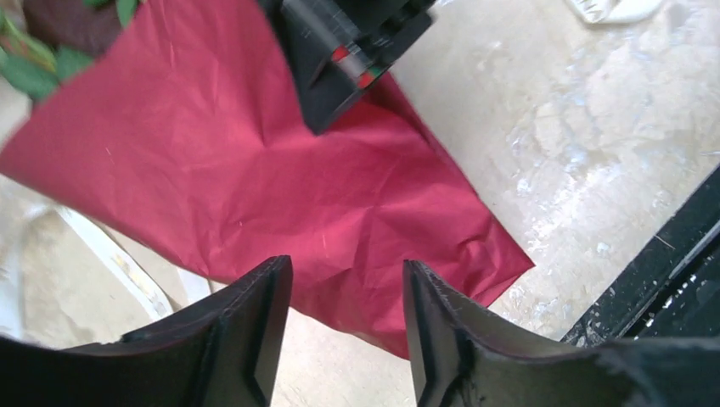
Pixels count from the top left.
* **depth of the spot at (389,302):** 233mm
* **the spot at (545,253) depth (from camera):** 296mm
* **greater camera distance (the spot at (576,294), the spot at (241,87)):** the spot at (576,294)
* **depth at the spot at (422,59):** 298mm
